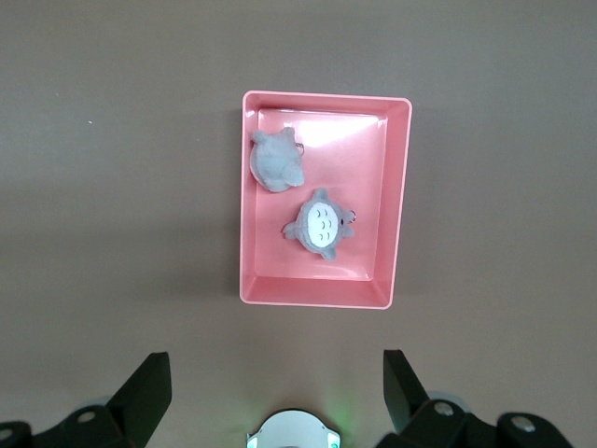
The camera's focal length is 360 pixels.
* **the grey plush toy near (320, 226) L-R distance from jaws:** Right by 46 millimeters
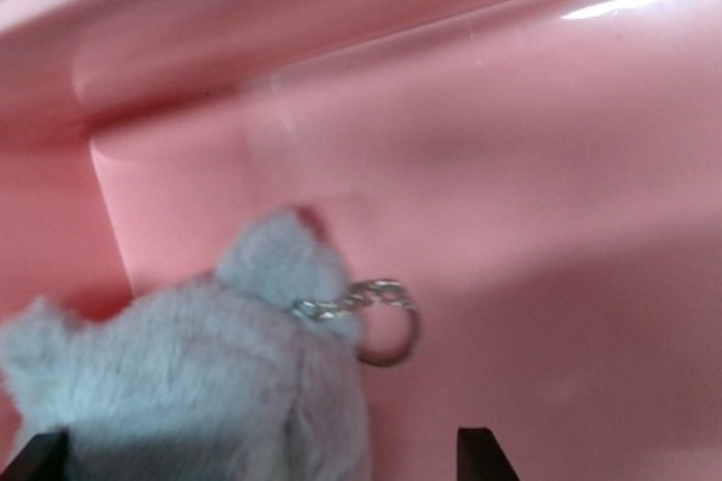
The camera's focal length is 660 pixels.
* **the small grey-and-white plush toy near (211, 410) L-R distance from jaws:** Left by 10 millimeters
